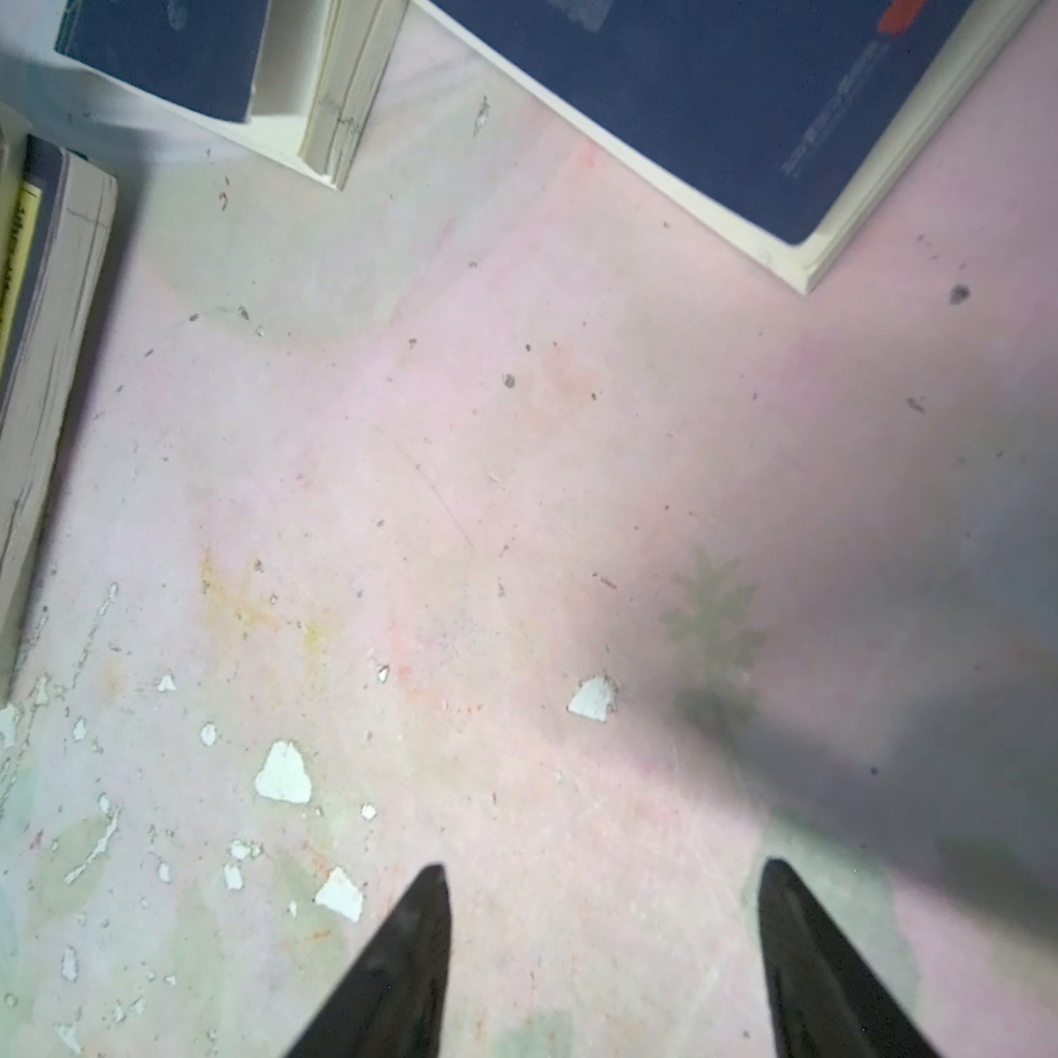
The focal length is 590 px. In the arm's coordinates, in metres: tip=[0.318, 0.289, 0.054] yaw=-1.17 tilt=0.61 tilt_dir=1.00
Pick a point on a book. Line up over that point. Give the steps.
Book: at (771, 108)
Spot straight below the gripper: (649, 786)
Offset right in the image ≈ 0.028 m
Offset up in the image ≈ 0.126 m
Image right, in the arm's axes = (cos(yaw), sin(yaw)) = (cos(-1.17), sin(-1.17)) = (0.390, -0.921)
Image up, in the arm's axes = (-sin(yaw), cos(yaw)) = (0.921, 0.390)
Move = offset right × image right + offset up × image up = 0.028 × (0.390, -0.921) + 0.126 × (0.921, 0.390) = (0.127, 0.023) m
New position = tip + move = (0.318, 0.289) + (0.127, 0.023) = (0.445, 0.312) m
Length of the move = √(0.127² + 0.023²) = 0.129 m
Lined up to begin with (within 0.02 m)? 0.129 ≥ 0.02, so no
